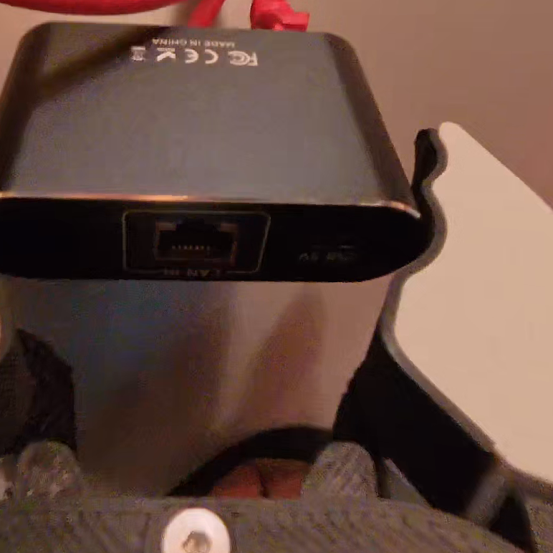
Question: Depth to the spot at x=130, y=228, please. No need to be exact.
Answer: 3 in

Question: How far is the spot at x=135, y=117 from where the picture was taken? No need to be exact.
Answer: 4 in

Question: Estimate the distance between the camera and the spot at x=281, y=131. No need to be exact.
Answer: 4 in

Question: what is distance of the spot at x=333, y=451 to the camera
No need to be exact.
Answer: 3 in

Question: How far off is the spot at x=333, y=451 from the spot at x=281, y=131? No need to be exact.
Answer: 2 in

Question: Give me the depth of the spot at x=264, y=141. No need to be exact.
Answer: 4 in

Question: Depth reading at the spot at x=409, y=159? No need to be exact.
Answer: 8 in

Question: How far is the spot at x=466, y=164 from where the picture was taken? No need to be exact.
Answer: 4 in

